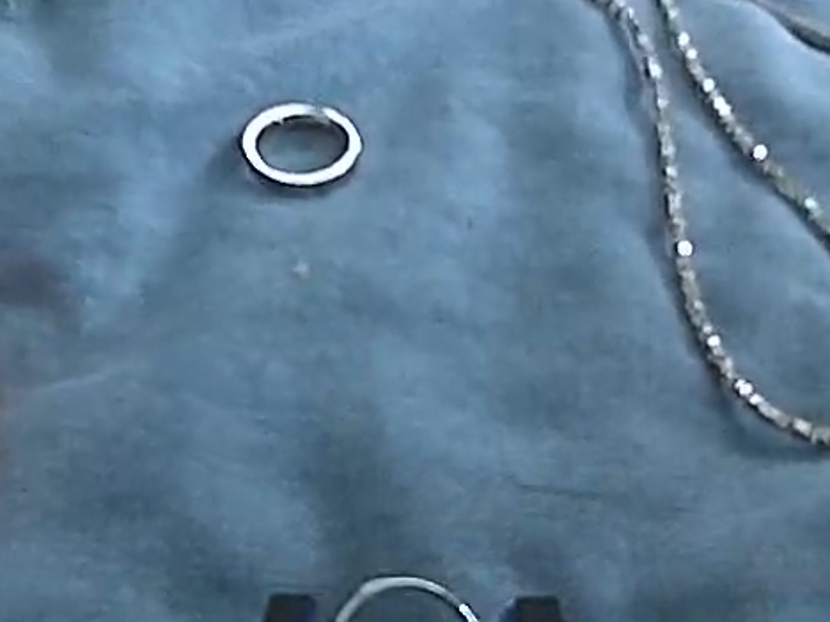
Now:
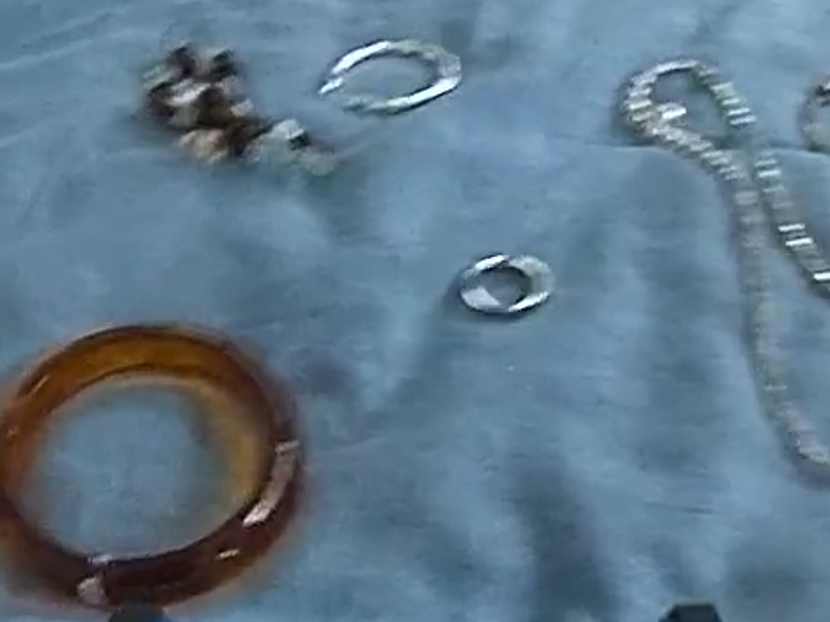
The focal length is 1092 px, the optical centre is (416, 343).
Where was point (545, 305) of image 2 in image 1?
[358, 175]
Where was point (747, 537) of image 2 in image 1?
[664, 534]
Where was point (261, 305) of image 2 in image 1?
out of view
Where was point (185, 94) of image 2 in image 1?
out of view
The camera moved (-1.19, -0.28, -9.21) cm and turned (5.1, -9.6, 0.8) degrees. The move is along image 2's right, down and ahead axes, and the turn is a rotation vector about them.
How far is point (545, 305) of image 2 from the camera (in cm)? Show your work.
Same point in image 1: (358, 175)
Lens distortion: small
With the camera's turn undone = (358, 175) rotated by (-5.1, 9.6, -0.8) degrees = (540, 273)
Parallax in y = 273 − 305 = -32 px
Pixels from centre = 273 − 343 = -70 px
Depth = (focal length × move down − pixels from centre × move ahead) ÷ parallax = (1092 × (-0.28) − (-70) × (-9.21)) ÷ (-32) = (-305.76 − 644.7) ÷ (-32) = -950.46 ÷ (-32) = 29.7 cm
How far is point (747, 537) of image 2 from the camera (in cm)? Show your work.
Same point in image 1: (664, 534)
Lens distortion: too large to triangulate
Depth by eye ≈ 24.0 cm
